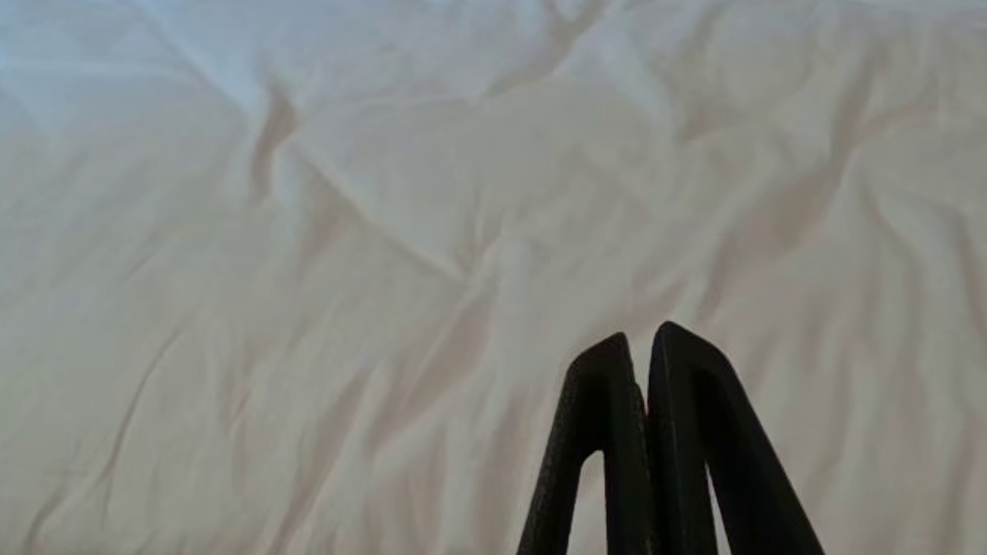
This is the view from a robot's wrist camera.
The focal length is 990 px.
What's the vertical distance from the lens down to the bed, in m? 0.27
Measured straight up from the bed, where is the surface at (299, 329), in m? 0.00
